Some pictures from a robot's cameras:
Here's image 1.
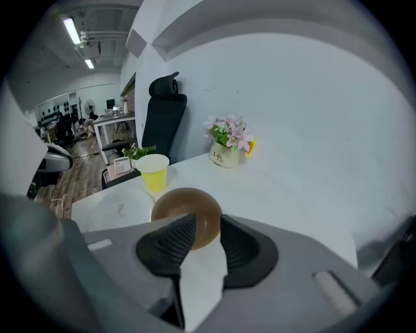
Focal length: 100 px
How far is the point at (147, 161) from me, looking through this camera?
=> about 0.217 meters
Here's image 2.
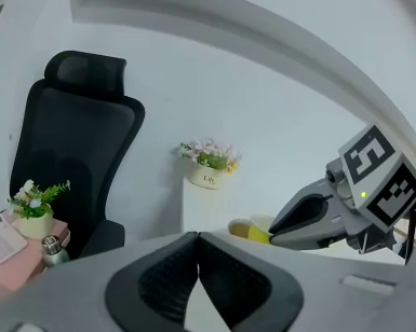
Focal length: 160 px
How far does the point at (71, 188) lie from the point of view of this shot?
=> about 0.471 meters
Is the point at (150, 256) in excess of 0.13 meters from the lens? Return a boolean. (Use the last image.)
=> false
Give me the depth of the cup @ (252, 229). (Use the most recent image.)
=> about 0.248 meters
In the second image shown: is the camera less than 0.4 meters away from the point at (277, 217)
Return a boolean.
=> true
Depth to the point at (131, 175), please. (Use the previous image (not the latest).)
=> about 0.394 meters
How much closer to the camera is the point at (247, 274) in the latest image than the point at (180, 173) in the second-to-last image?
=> 0.241 meters
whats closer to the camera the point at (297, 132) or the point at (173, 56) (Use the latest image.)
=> the point at (173, 56)
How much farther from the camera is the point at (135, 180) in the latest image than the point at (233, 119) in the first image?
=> 0.350 meters
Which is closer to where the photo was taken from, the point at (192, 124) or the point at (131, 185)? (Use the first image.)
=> the point at (131, 185)
